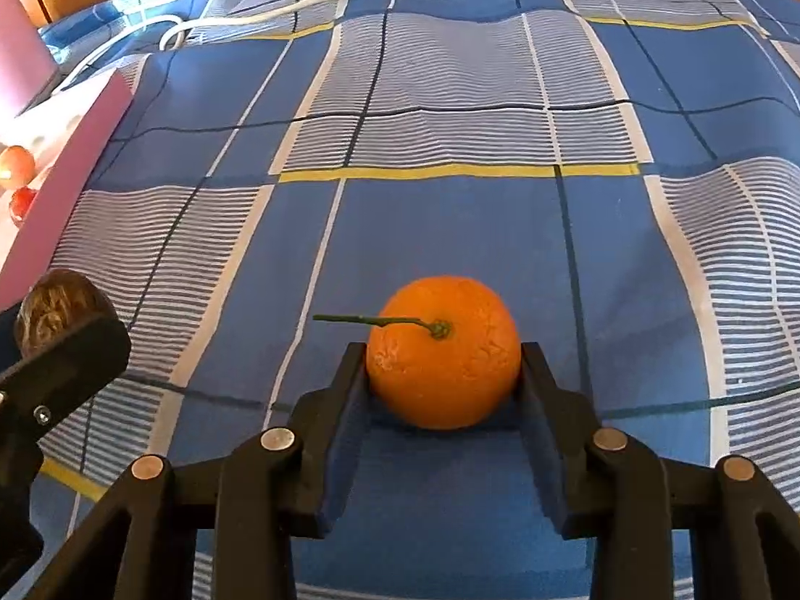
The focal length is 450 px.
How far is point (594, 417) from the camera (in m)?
0.085
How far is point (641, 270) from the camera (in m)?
0.145
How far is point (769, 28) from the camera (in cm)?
26.8
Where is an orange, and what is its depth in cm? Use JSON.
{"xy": [445, 375], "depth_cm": 9.8}
